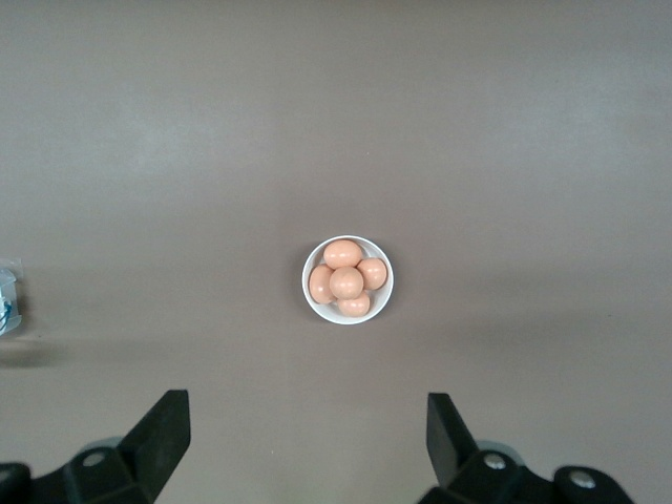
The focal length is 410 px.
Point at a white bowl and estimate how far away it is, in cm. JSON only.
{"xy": [330, 312], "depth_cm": 54.9}
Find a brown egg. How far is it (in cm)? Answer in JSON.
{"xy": [341, 252], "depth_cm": 52.5}
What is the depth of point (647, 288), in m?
0.577
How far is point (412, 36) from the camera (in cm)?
52.5
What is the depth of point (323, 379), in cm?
60.3
